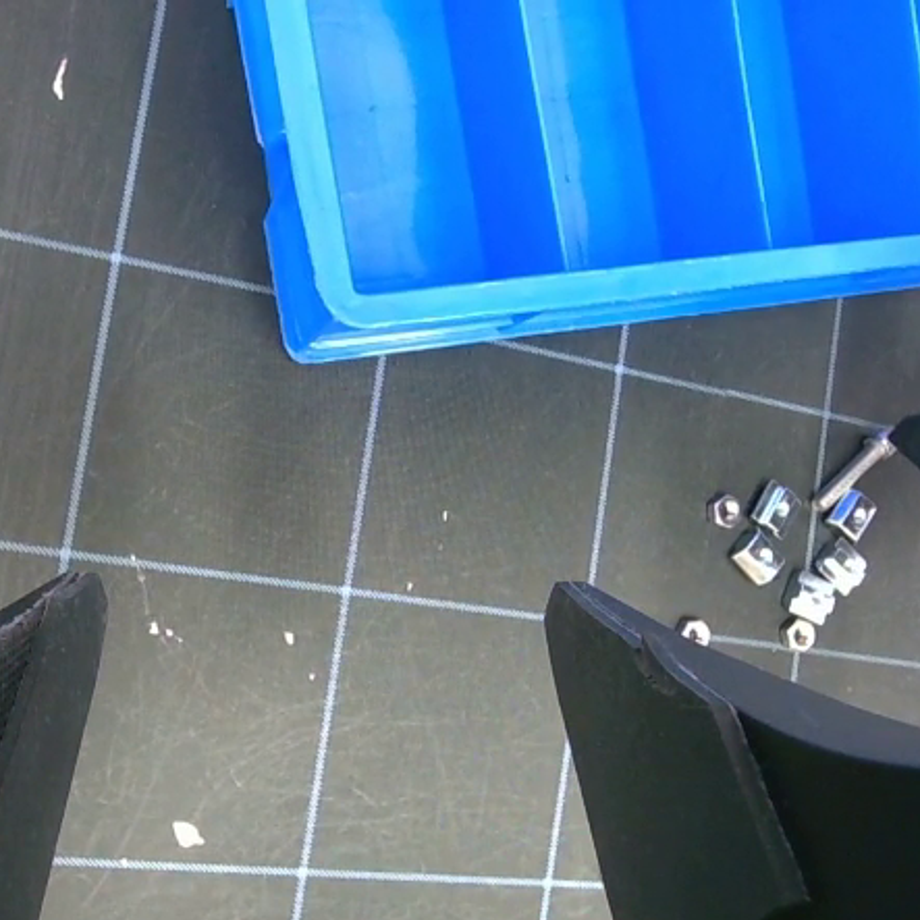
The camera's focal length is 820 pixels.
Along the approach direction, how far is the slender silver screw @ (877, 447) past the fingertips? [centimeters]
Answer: 17.3
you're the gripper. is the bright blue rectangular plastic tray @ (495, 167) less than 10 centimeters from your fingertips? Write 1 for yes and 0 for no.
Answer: 0
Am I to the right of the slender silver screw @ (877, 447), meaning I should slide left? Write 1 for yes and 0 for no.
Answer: 0
